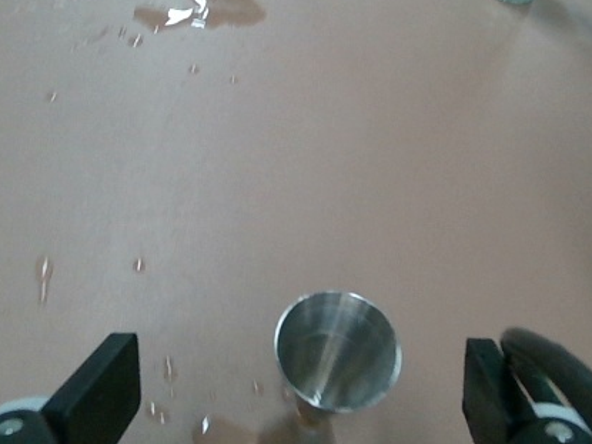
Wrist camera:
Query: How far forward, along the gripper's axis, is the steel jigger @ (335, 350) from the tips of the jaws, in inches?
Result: 2.3 inches
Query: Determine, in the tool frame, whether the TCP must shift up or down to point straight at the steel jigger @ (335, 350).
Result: down
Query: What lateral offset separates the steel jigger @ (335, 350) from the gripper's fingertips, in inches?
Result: right 0.4 inches
